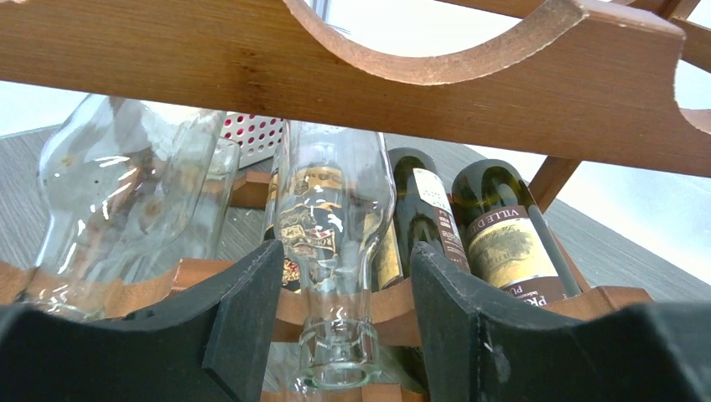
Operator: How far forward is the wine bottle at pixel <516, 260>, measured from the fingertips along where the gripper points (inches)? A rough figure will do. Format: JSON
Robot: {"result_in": 3}
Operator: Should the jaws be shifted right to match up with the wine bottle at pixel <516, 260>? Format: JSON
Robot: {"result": true}
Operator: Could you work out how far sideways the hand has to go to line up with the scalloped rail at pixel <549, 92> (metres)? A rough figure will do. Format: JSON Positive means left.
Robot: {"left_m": -0.05}
